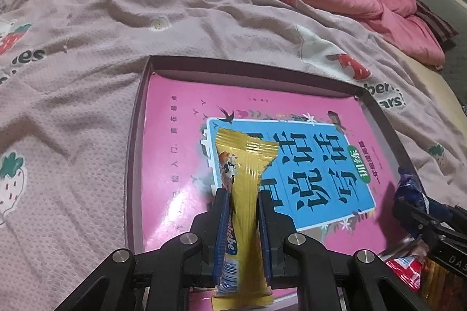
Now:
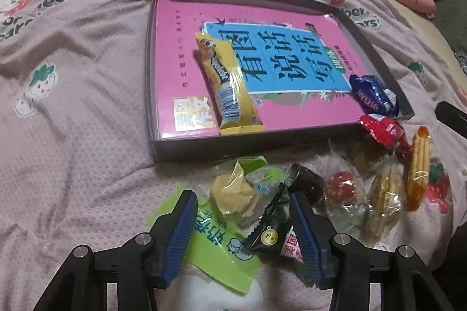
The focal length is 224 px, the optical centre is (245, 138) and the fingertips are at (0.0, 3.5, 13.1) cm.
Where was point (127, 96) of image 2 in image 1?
[106, 238]
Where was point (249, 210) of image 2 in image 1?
out of view
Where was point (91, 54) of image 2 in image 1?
[65, 152]
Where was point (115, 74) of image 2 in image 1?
[90, 199]
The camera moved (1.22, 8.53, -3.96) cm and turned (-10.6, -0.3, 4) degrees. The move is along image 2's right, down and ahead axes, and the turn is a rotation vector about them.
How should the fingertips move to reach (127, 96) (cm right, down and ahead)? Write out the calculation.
In image 1: (106, 238)
Lens distortion: too large to triangulate
Estimated depth ≈ 16.8 cm
Right of the camera ≈ -9.9 cm
Down from the camera ≈ -3.5 cm
From the fingertips = (right, down, depth) - fingertips = (-9.9, -3.5, 16.8) - (0.0, 3.5, 13.1) = (-9.9, -7.0, 3.7) cm
Between the fingers? no
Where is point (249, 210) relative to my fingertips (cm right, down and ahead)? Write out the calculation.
In image 1: out of view, so can't triangulate
Estimated depth ≈ 14.2 cm
Right of the camera = (x - centre x) × depth / focal length = (249 - 245) × 14.2 / 224 = 0.3 cm
Down from the camera = (y - centre y) × depth / focal length = (210 - 138) × 14.2 / 224 = 4.6 cm
From the fingertips = (right, down, depth) - fingertips = (0.3, 4.6, 14.2) - (0.0, 3.5, 13.1) = (0.3, 1.1, 1.1) cm
Between the fingers? maybe
